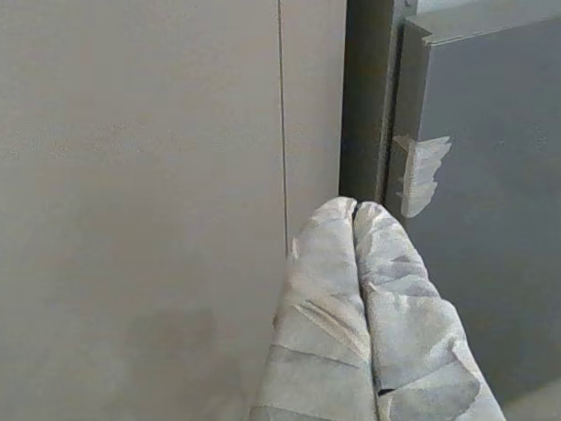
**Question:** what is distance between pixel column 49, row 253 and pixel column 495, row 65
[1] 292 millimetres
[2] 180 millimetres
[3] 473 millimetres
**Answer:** [3] 473 millimetres

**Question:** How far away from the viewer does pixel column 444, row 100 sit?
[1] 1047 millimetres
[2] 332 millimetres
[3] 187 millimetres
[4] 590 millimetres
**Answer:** [4] 590 millimetres

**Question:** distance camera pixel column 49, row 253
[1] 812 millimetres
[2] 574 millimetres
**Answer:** [2] 574 millimetres

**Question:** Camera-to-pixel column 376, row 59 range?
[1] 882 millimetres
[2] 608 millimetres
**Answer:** [2] 608 millimetres

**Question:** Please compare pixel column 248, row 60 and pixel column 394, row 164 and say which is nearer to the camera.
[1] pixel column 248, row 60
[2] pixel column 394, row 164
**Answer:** [1] pixel column 248, row 60

